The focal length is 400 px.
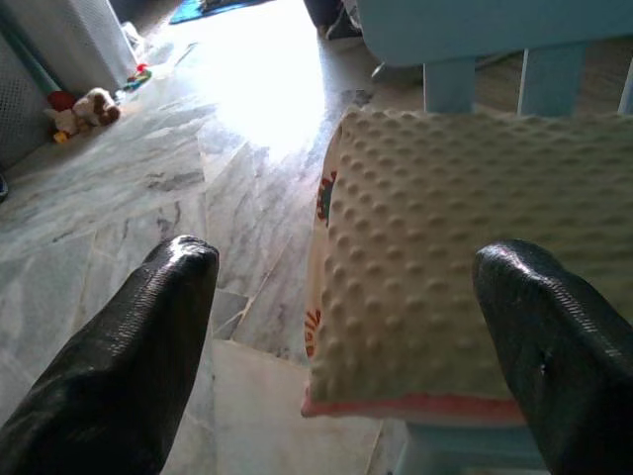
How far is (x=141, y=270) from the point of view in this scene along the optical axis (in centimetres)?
8.0

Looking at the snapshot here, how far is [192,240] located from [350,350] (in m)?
0.175

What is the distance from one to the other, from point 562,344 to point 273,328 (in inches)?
29.41

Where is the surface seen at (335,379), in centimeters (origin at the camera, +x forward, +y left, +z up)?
(25.4, -0.9, -8.9)

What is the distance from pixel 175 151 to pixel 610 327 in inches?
51.83

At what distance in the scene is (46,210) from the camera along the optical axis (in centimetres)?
119.0

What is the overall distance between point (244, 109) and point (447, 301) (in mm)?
1222

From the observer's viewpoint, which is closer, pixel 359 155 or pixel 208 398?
pixel 359 155

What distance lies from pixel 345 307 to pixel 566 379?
201mm

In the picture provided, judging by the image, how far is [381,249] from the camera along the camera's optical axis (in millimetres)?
279

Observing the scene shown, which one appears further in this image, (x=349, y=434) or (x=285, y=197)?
(x=285, y=197)

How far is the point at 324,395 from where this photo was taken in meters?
0.259

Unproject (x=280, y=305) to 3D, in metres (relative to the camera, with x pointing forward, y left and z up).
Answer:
(0.812, 0.083, -0.135)

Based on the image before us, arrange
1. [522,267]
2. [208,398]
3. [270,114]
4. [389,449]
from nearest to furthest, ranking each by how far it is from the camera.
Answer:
[522,267] → [389,449] → [208,398] → [270,114]

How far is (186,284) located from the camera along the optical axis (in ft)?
0.264

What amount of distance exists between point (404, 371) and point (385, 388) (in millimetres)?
16

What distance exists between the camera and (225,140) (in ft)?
4.037

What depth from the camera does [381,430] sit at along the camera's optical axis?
0.615 metres

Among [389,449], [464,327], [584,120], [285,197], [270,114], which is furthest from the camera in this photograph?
[270,114]

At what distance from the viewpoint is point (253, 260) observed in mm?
895

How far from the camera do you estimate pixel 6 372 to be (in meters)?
0.838

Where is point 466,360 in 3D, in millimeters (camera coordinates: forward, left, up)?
(237, -85, -72)

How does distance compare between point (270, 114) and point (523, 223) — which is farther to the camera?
point (270, 114)
